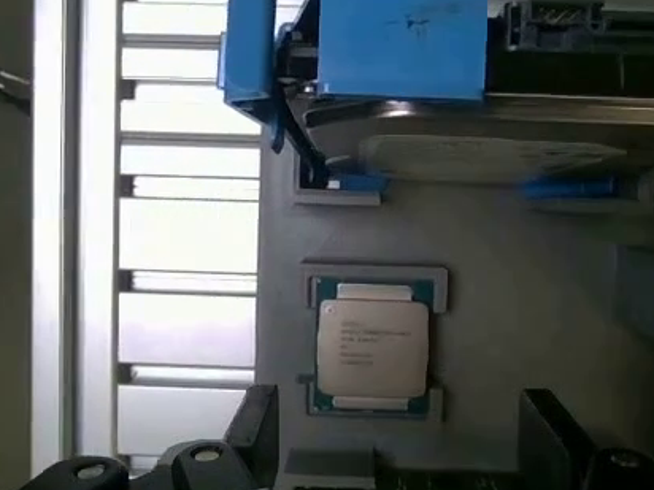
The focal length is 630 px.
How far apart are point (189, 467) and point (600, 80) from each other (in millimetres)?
92

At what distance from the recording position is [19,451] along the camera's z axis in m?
1.142

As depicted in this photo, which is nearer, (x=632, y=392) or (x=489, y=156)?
(x=489, y=156)

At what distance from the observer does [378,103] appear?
0.341 ft

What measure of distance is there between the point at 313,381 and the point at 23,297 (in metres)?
1.018

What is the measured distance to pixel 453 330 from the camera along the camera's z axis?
0.251 meters

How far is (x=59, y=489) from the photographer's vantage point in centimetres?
9.5

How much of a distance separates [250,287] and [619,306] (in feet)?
0.489

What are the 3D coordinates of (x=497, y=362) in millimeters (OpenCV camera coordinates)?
(69, 47, 251)

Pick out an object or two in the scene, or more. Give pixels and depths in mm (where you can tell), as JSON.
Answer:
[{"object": "hard drive", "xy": [477, 141]}, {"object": "long dark module", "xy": [397, 486], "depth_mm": 245}, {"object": "cpu", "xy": [375, 346], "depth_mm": 240}]

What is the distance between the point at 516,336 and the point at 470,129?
153 mm

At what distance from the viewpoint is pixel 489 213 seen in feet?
0.810

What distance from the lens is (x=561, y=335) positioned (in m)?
0.249

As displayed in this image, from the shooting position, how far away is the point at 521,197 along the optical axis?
24.6 cm

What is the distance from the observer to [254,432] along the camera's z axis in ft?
0.411

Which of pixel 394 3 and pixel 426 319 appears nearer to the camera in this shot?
pixel 394 3

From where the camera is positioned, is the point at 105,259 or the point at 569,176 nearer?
the point at 569,176

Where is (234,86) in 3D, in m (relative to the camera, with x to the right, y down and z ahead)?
(-0.014, -0.024, 0.094)
